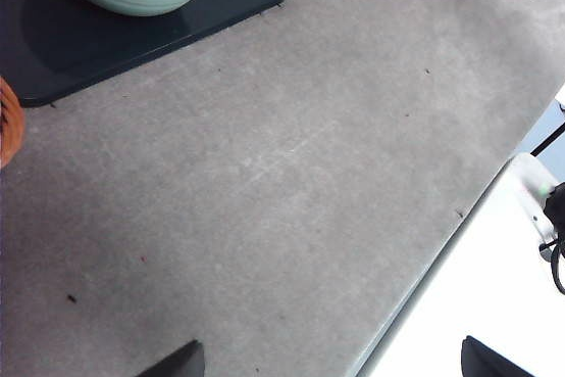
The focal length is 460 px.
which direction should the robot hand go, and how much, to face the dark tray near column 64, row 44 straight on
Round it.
7 in to the left and 3 in up.
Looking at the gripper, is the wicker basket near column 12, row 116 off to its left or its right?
Left.
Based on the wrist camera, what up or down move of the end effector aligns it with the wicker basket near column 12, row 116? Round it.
2 in up.
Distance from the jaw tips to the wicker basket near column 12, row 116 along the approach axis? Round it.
4 in.
